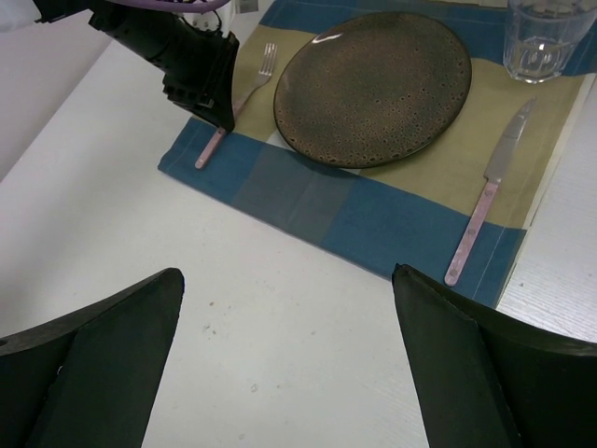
1. Which is closest to the gripper fingers — the round brown plate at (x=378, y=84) or the placemat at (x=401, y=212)? Tell me briefly.
It would be the placemat.
